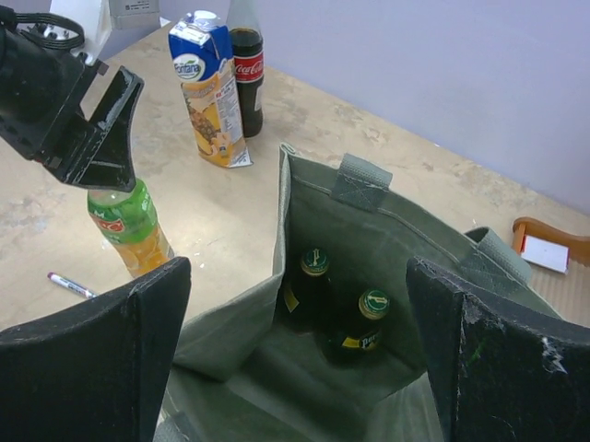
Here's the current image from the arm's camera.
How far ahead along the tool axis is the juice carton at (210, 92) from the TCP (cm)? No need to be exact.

39 cm

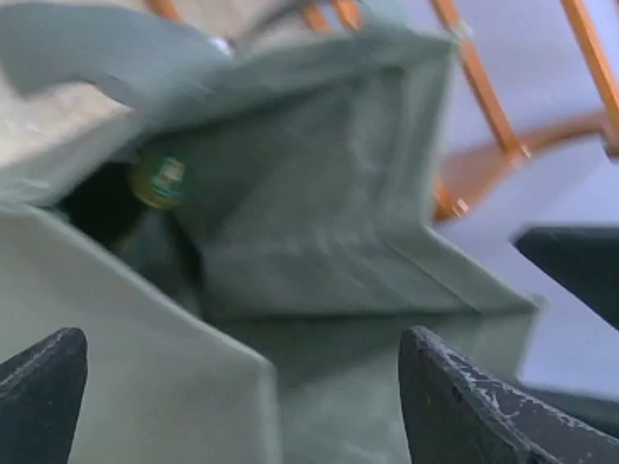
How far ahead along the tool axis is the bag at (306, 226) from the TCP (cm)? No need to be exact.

18 cm

